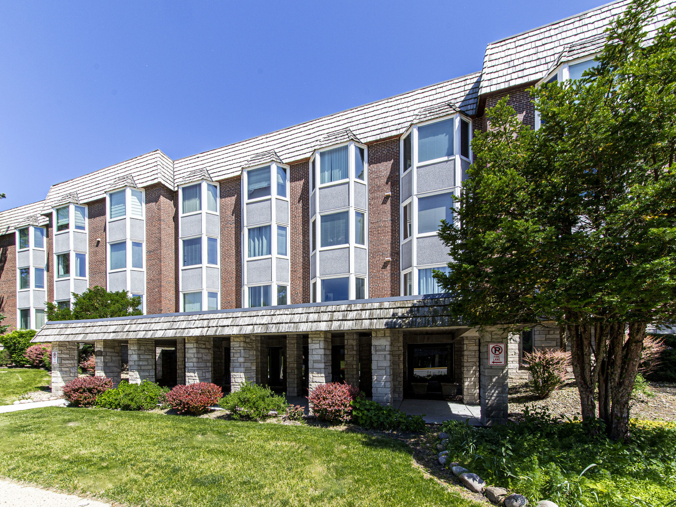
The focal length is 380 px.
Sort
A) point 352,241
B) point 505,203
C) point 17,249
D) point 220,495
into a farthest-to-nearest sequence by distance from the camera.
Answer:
point 17,249 > point 352,241 > point 505,203 > point 220,495

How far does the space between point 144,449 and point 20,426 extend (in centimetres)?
496

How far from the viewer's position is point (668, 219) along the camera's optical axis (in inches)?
222

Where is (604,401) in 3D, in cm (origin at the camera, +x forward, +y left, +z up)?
(764, -534, -296)

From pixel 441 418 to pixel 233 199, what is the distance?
15.3 metres

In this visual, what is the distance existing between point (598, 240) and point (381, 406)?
21.4 ft

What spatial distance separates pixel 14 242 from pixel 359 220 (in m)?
28.5

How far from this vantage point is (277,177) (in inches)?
758

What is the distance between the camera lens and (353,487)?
596 centimetres

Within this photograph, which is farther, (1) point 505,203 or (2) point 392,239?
(2) point 392,239

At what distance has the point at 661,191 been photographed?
5.74 metres

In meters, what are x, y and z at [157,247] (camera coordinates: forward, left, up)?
(21.73, 10.47, 0.34)

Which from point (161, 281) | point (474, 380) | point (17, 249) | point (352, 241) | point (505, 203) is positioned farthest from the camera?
point (17, 249)

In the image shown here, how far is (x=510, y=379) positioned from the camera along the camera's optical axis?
13714 mm

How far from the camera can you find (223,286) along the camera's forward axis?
807 inches

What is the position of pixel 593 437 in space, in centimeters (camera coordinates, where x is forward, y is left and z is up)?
(706, -473, -342)

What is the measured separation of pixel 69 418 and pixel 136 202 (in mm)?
14661

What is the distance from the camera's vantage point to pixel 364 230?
57.2 feet

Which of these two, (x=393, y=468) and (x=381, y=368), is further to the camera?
(x=381, y=368)

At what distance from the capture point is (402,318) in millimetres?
9966

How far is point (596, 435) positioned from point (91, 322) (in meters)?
16.1

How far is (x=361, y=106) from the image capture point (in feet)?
60.3
